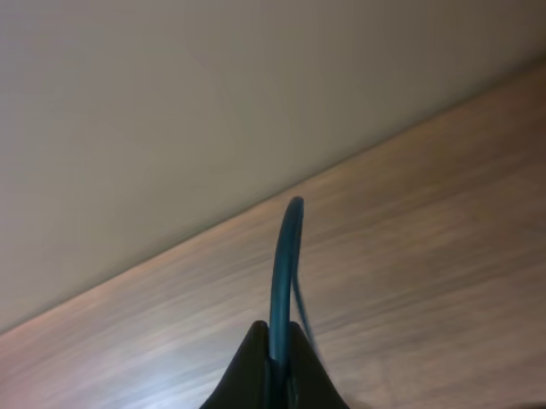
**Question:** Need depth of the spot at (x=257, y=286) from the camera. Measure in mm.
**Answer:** 552 millimetres.

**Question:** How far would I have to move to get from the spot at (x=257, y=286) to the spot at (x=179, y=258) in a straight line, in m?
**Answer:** 0.174 metres.

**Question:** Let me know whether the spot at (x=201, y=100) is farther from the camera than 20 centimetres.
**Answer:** Yes.

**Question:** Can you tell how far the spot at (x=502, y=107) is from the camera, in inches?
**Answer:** 20.2 inches.

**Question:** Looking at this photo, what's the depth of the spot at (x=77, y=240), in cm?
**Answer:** 60.3 centimetres.

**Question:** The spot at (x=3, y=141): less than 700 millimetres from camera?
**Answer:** Yes.

